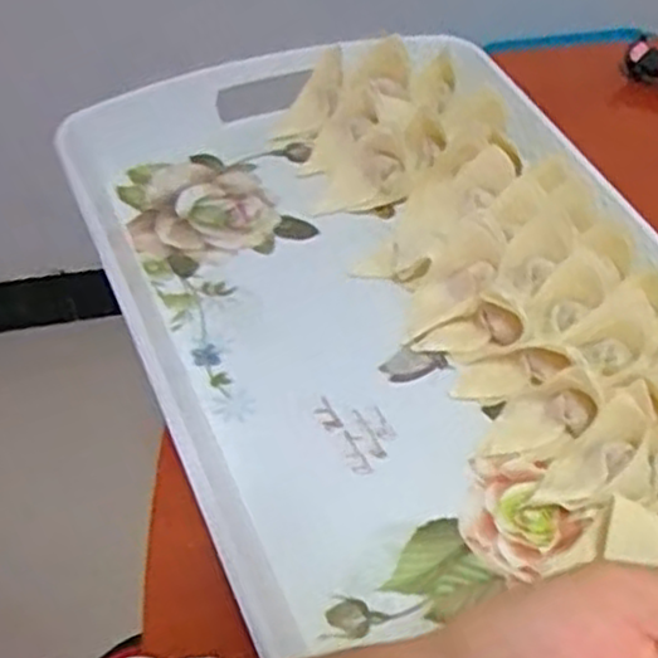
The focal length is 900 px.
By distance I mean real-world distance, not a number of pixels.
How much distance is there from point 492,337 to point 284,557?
14.3cm

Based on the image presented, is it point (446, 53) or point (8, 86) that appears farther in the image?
point (8, 86)

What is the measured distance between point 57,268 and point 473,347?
3.904ft

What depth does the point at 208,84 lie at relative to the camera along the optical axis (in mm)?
520

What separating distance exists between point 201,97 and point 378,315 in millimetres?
180

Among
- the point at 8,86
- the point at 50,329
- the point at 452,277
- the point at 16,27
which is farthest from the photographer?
the point at 50,329

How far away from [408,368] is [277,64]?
0.22m

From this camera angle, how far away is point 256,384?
0.41m

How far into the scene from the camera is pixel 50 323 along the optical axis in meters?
1.59

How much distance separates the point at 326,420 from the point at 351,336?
4.8cm

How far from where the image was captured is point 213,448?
387mm

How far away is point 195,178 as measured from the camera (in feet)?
1.66

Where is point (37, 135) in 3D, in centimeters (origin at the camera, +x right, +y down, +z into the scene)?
(-35.8, -23.8, 114.6)

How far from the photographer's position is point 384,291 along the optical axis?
0.44 meters

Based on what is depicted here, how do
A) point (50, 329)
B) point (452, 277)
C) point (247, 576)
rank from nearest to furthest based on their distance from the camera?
point (247, 576), point (452, 277), point (50, 329)

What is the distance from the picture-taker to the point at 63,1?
0.88 metres

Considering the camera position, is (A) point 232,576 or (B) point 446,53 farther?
(B) point 446,53

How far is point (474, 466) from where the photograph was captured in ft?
1.23

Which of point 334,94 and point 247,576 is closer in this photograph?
point 247,576

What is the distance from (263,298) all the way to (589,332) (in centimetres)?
15.7

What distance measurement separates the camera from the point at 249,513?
0.36m

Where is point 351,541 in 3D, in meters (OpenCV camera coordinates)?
(0.009, 0.084, 0.351)

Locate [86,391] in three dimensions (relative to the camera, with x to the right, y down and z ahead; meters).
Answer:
(-0.435, 0.115, 1.640)
